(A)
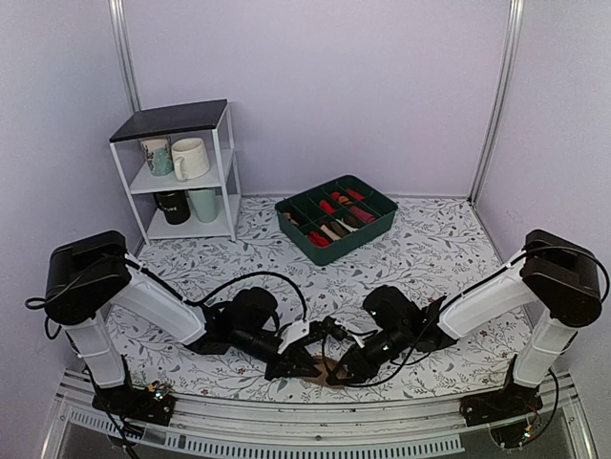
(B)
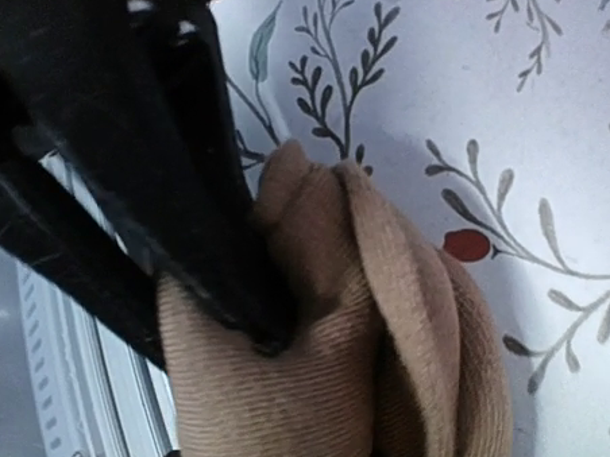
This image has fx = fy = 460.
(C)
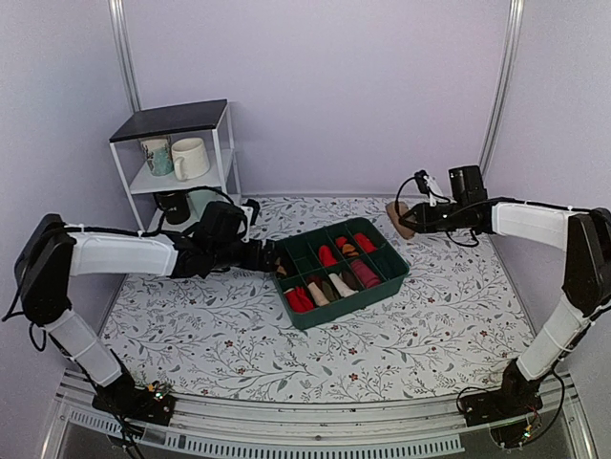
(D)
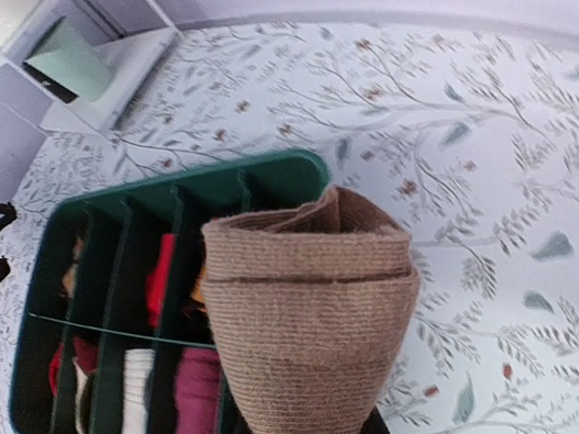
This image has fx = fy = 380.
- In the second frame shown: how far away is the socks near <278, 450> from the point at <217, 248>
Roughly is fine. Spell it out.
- Three centimetres.
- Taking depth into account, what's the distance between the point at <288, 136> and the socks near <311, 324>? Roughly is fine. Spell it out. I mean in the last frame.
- Thirty centimetres.
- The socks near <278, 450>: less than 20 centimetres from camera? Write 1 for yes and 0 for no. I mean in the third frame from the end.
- 1
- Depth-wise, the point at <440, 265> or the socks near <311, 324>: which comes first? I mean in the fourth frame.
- The socks near <311, 324>.
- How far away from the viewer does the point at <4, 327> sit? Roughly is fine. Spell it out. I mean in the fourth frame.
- Forty-six centimetres.
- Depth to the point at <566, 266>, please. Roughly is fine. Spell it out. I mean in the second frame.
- Eight centimetres.
